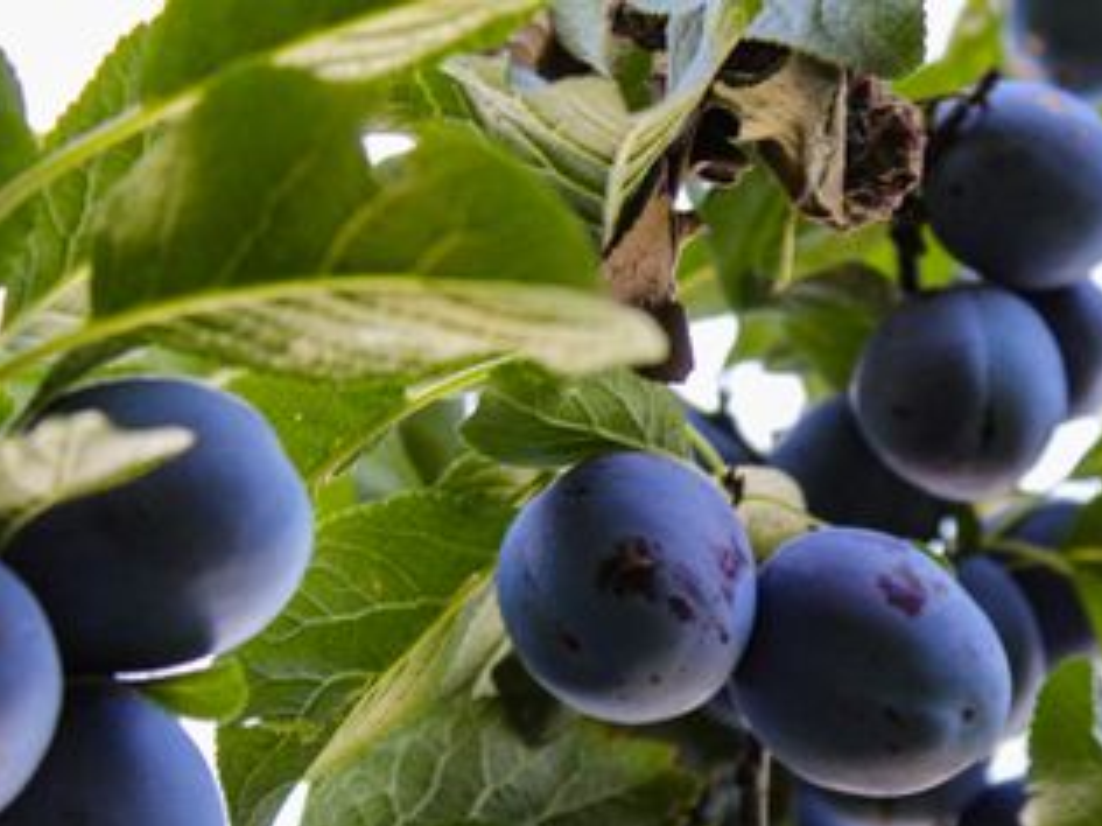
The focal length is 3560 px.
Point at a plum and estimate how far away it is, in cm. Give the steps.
Pixel: (169, 537)
Edges: (68, 670), (260, 418)
Size in the image = √((260 − 68)² + (670 − 418)²) = 317 px
Real size ≈ 3.3 cm
Distance from the camera = focal length × real size / size in the image = 3560 × 3.3 / 317 = 37.1 cm
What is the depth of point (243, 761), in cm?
46.3
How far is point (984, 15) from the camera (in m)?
0.736
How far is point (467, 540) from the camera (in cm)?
47.1
